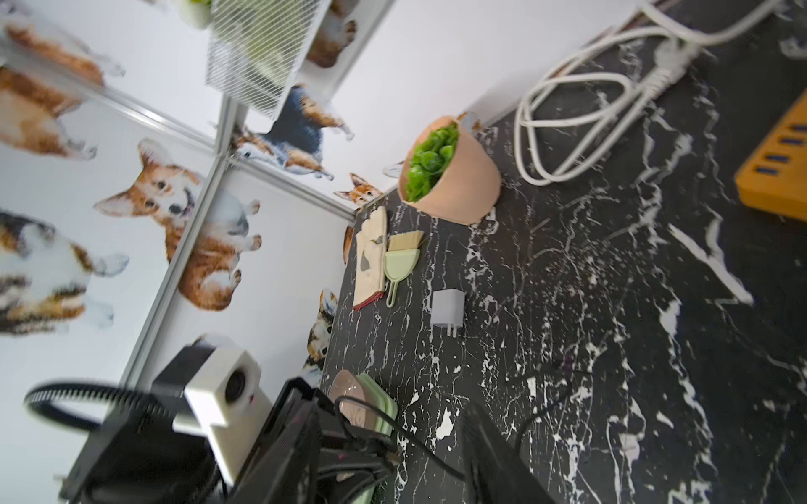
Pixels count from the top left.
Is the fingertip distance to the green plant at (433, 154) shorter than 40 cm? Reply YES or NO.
YES

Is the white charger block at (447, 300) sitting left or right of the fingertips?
Right

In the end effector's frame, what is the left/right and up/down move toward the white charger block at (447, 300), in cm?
Right: 8.3 cm and down: 16.7 cm

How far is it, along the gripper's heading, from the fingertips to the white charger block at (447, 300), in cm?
Approx. 30.4 cm

